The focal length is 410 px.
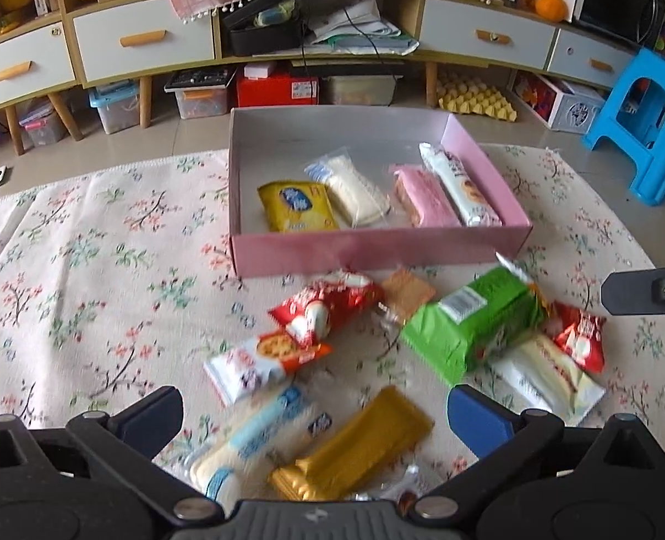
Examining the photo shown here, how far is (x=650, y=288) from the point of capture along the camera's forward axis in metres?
0.136

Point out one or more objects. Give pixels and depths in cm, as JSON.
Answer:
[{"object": "floral cloth", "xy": [71, 305], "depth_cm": 27.5}, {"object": "shallow pink cardboard box", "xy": [374, 253], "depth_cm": 31.0}]

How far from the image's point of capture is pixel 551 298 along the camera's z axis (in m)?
0.324

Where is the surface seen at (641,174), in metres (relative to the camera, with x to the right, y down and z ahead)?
(0.998, -0.324, 1.019)

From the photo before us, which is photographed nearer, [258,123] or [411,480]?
[411,480]

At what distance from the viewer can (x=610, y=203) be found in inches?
39.29

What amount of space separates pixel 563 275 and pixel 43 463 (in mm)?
399

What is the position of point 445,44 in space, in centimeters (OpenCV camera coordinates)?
(32.6, -64.3, 101.0)

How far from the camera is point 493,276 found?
0.934ft

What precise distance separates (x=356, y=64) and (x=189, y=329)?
97.8 centimetres

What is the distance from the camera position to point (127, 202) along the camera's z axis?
356mm

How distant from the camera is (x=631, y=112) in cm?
118.2

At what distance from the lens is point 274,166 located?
0.403m

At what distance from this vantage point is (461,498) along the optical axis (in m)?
0.061

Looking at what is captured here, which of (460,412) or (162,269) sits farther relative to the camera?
(162,269)

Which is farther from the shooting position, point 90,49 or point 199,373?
point 90,49

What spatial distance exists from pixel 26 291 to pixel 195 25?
847 millimetres

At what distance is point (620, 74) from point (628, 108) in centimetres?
14.4
